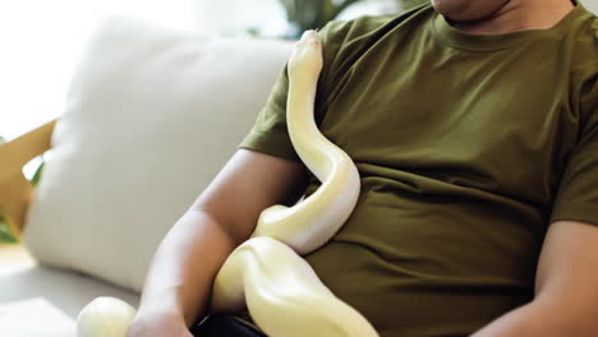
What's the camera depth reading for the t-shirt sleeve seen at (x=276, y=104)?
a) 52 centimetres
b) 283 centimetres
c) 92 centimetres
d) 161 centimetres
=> d
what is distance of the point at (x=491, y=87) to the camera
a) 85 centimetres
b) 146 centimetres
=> b
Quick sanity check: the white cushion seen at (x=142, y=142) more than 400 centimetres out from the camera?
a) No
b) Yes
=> a
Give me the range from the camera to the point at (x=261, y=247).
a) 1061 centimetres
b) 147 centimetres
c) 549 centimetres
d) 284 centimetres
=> b
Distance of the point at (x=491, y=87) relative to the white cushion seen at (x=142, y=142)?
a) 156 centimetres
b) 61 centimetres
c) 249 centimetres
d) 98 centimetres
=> b
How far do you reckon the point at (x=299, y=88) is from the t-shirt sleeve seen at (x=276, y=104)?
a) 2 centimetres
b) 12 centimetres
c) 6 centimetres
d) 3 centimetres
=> c
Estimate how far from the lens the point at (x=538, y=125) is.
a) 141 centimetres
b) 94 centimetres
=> a
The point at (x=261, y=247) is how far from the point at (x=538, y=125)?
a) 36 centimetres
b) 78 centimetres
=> a
